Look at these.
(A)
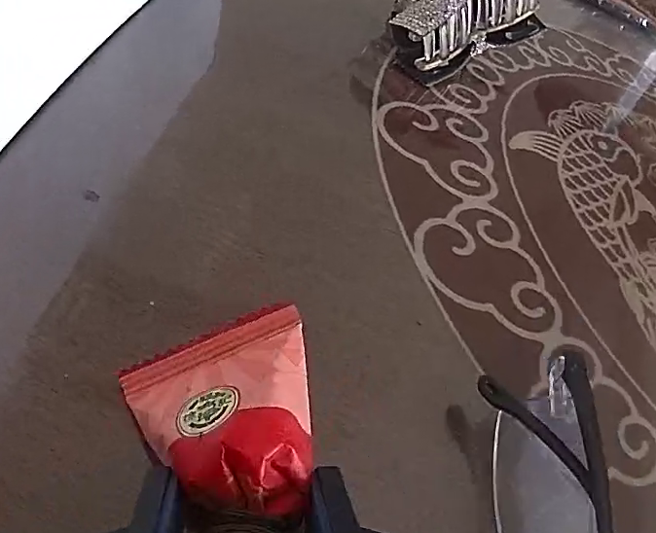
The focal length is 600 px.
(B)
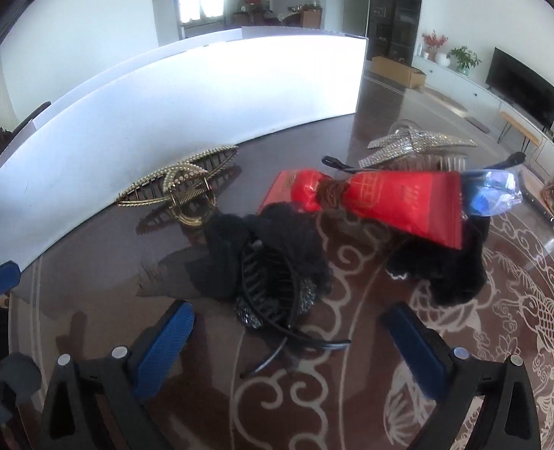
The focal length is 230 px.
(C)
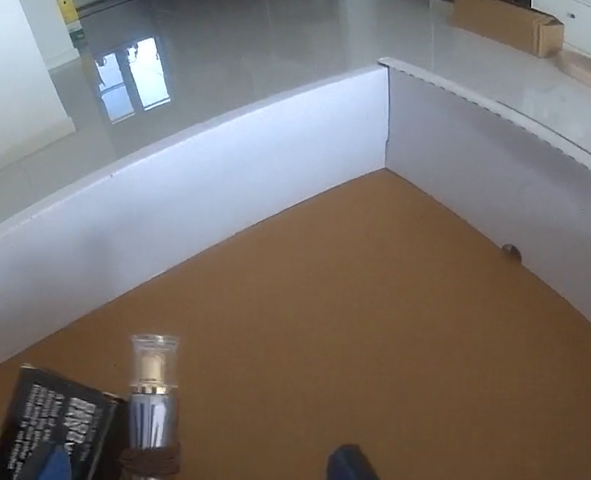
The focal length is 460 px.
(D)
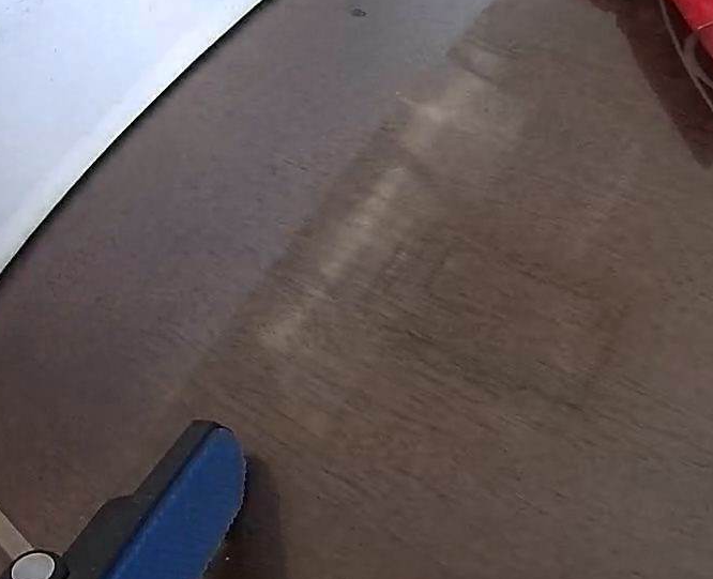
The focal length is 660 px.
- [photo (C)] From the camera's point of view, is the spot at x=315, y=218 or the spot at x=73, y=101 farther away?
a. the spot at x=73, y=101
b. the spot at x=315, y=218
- a.
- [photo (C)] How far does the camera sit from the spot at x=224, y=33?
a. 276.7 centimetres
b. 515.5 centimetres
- a.
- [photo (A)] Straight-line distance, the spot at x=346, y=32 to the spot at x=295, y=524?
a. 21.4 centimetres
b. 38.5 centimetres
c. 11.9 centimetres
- a.
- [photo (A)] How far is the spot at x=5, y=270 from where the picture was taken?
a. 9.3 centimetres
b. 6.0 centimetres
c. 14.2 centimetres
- c.
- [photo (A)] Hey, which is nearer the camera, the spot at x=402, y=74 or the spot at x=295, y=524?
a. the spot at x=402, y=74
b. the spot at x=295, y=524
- b.
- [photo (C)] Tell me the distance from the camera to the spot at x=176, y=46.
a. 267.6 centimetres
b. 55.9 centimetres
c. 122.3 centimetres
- a.
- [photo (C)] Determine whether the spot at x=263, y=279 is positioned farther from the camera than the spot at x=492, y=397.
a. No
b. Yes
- b.
